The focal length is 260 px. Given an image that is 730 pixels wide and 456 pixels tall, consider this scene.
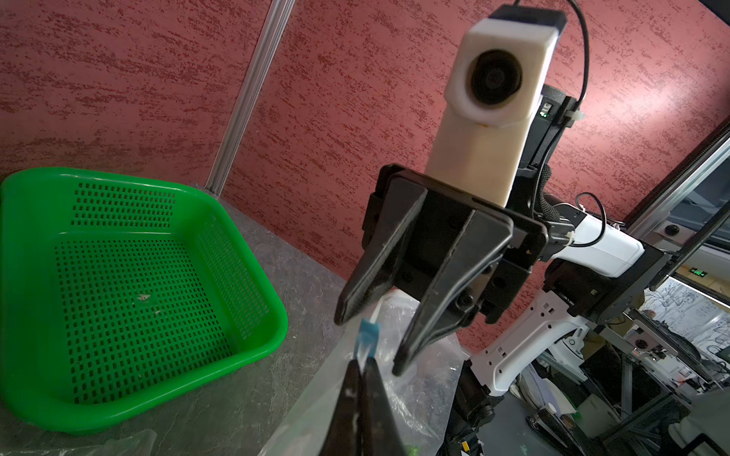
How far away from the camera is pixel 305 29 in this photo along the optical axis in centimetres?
64.4

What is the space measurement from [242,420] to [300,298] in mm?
261

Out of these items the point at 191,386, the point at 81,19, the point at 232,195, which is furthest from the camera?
the point at 232,195

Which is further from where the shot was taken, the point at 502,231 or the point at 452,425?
the point at 452,425

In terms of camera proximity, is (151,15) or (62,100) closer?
(62,100)

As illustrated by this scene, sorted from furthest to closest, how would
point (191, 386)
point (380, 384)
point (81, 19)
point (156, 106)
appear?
point (156, 106), point (81, 19), point (191, 386), point (380, 384)

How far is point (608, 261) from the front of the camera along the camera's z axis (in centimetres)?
34.4

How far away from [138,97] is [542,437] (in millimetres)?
1155

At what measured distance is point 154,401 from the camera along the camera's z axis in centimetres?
23.6

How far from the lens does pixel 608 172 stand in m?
0.64

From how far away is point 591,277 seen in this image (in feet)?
1.27

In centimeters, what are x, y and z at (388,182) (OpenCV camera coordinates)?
(1.6, -2.6, 16.0)

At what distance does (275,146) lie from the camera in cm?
73.7

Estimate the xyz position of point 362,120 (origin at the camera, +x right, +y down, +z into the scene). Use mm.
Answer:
(-1, -266, 685)

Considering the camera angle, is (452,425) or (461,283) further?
(452,425)

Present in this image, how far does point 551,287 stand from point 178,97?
766 mm

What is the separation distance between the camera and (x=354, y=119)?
0.69 m

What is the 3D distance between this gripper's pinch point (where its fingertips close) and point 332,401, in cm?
9.0

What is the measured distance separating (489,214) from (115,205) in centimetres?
57.6

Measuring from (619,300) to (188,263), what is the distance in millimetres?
712

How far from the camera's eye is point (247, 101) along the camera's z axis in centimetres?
69.4

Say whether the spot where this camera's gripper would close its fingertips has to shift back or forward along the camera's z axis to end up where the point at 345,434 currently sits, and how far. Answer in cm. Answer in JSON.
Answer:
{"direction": "back", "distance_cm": 3.3}

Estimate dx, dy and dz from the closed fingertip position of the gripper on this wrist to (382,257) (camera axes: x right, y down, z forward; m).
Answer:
(0.009, -0.037, 0.019)

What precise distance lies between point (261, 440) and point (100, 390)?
0.20 meters

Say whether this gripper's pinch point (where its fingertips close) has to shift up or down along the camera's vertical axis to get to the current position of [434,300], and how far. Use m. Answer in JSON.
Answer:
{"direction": "up", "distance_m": 0.023}

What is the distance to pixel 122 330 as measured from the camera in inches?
13.65

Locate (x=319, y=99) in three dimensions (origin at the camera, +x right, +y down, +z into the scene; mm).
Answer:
(-114, -318, 685)
